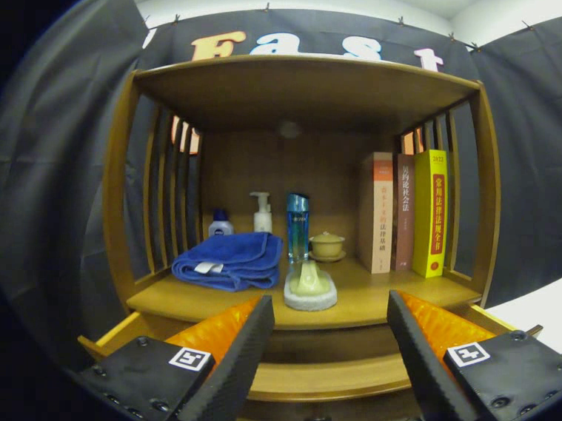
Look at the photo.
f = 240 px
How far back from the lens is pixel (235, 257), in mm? 409 mm
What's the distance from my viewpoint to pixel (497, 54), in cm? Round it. 77 cm
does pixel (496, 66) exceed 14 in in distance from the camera yes
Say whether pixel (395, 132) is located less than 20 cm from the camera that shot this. no
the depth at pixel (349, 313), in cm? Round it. 29 cm
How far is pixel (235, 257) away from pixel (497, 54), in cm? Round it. 202 cm
